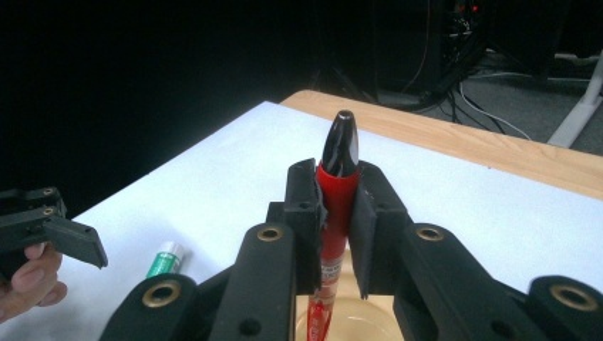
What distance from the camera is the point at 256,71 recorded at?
1221mm

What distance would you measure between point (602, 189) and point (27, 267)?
19.42 inches

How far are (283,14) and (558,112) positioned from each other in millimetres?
1267

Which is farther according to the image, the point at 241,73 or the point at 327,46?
the point at 327,46

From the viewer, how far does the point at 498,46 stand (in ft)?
5.56

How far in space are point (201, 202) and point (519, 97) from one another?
1.67 meters

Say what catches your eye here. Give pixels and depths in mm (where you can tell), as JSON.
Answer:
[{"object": "black cap", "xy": [342, 147]}, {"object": "green-and-white tube", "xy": [165, 259], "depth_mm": 306}]

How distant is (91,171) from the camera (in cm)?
88.1

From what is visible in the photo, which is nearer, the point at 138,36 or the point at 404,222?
the point at 404,222

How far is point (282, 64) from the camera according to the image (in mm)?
1318

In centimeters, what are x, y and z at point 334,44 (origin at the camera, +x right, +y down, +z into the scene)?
(16.1, -59.8, 147.1)

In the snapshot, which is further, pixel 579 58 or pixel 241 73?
pixel 579 58

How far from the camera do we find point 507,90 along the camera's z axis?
5.146 feet

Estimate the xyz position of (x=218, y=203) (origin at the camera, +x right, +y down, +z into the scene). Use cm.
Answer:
(-10.4, 4.3, 39.0)

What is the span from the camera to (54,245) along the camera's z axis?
0.19 metres

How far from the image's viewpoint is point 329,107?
0.56 meters

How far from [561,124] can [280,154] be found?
1366mm

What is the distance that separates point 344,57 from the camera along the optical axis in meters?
1.49
